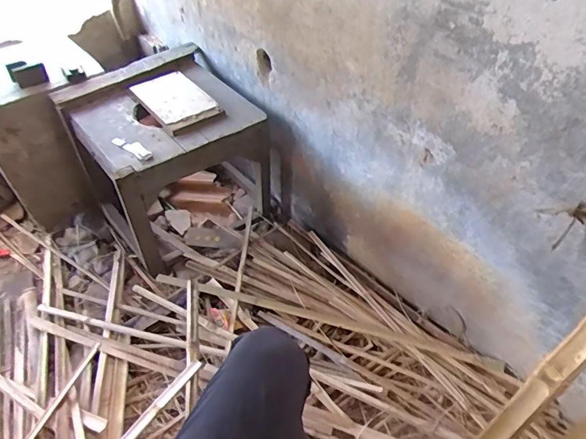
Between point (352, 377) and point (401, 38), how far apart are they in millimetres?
733

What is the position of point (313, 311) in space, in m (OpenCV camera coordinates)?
(0.052, 0.236, 1.120)

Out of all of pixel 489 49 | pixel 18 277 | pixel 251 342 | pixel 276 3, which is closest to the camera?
pixel 251 342

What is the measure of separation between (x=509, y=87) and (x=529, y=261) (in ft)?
1.072

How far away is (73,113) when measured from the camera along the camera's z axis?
43.44 inches

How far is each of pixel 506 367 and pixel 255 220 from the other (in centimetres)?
78.7

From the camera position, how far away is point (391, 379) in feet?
3.394

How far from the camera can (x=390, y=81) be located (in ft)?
2.742

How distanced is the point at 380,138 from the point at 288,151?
0.372m

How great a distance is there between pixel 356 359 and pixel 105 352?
0.597 meters

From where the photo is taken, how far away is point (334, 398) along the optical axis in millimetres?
1009

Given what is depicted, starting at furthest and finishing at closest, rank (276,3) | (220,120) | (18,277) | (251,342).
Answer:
1. (18,277)
2. (220,120)
3. (276,3)
4. (251,342)

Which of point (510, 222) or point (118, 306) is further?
point (118, 306)

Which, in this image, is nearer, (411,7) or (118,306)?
(411,7)

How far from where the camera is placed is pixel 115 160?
100.2 cm

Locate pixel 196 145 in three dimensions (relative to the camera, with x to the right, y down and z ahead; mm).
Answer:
(-230, -176, 1047)

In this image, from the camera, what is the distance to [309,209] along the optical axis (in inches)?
51.87

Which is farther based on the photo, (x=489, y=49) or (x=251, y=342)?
(x=489, y=49)

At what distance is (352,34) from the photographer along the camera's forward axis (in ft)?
2.788

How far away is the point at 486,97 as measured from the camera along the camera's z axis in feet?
2.298

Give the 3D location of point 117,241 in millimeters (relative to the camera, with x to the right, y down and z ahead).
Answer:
(-503, 63, 1256)

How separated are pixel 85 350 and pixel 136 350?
0.114 m

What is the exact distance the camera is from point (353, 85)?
3.010ft
